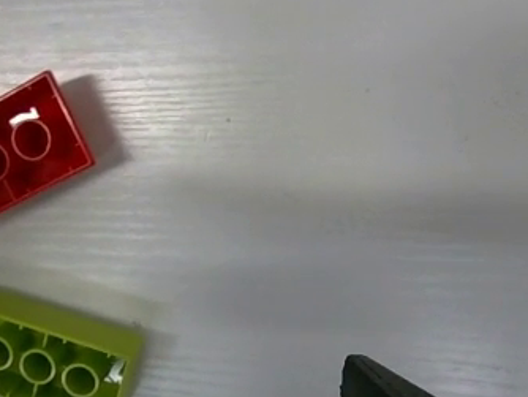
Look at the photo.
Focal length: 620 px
From the camera's view, which side of the gripper is the red lego at x=21, y=143 not on, right or left?
right
If I add a logo on one half, which half makes it overlap the lime green lego at x=64, y=362, left or right?
left
Mirror this picture across its vertical midline: is the red lego at x=21, y=143 now left or right of centre?
right
